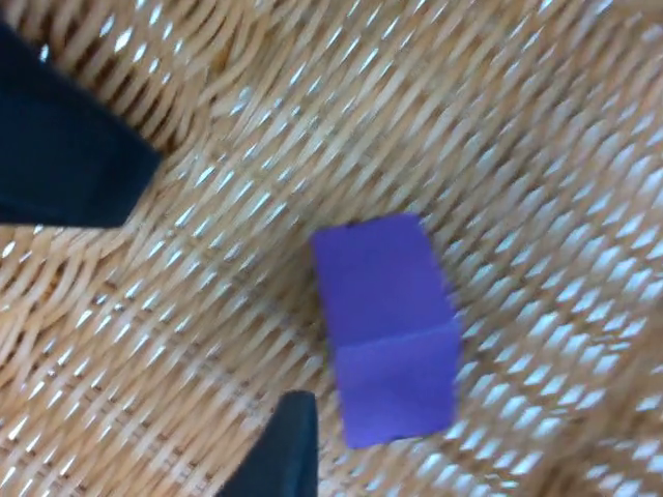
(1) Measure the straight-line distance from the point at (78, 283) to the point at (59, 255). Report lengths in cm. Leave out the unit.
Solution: 0.8
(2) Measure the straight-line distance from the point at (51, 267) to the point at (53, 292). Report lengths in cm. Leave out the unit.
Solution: 0.6
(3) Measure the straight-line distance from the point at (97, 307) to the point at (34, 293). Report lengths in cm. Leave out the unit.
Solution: 1.5
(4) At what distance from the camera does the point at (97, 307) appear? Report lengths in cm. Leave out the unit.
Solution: 15.9
